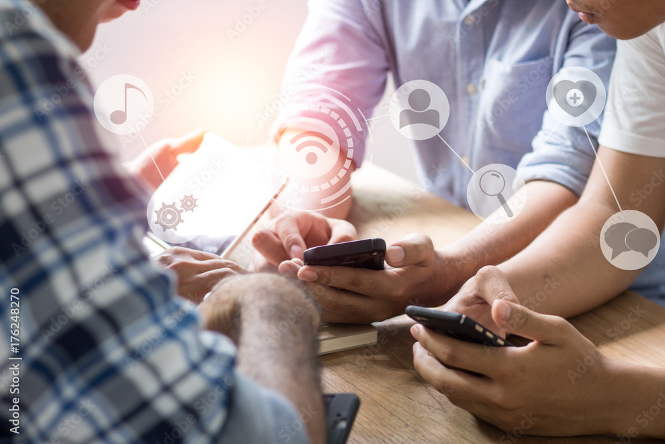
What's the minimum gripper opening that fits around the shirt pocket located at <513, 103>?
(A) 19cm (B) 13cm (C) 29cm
(B) 13cm
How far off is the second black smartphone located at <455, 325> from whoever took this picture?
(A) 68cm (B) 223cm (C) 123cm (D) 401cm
(A) 68cm
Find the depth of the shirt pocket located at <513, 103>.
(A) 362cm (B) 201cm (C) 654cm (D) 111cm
(D) 111cm
